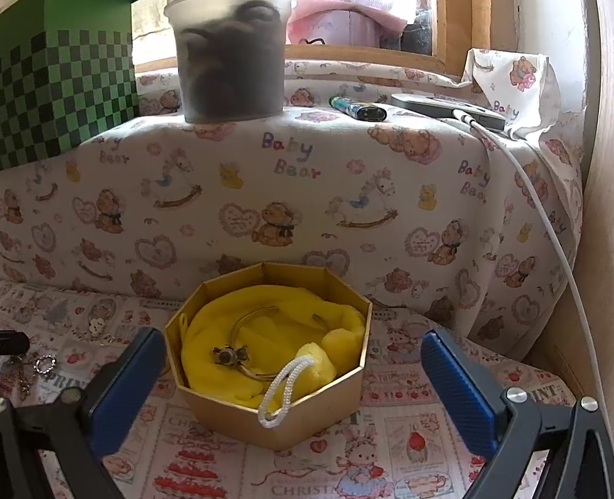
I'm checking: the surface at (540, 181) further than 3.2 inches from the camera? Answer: yep
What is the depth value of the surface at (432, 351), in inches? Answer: 3.7
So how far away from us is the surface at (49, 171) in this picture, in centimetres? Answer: 17.4
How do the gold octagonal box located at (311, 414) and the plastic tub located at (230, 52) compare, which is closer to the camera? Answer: gold octagonal box
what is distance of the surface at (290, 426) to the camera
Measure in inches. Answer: 5.0
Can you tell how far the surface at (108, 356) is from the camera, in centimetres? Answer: 18.2
